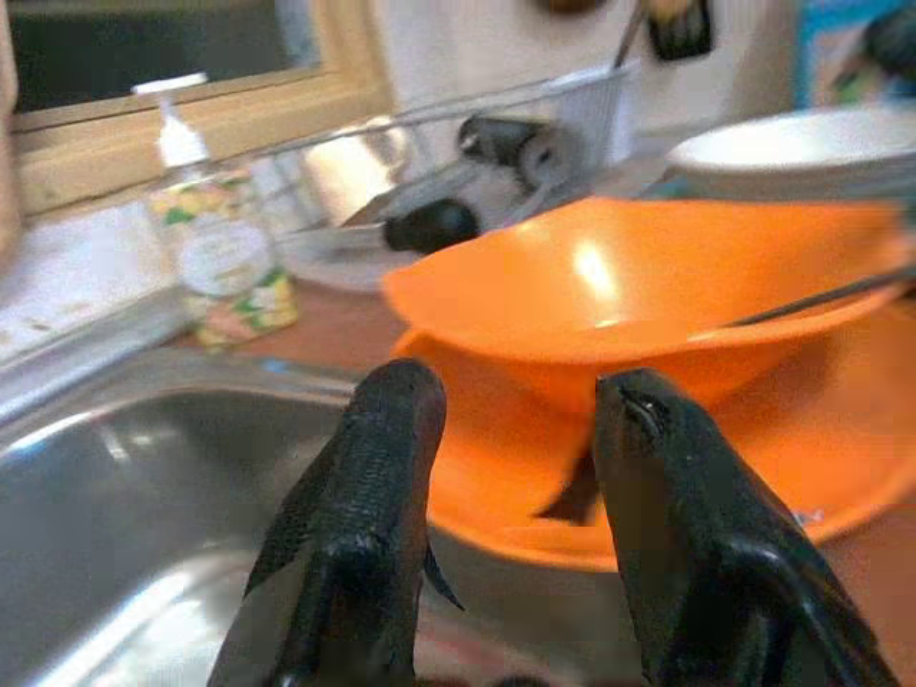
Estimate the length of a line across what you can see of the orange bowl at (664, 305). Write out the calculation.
Physical size ≈ 15.8 cm
Endpoints: (392, 305), (880, 305)
Size in the image = 880 - 392 = 488 px
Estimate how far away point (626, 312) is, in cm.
29.9
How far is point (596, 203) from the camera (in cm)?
32.7
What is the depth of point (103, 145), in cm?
46.0
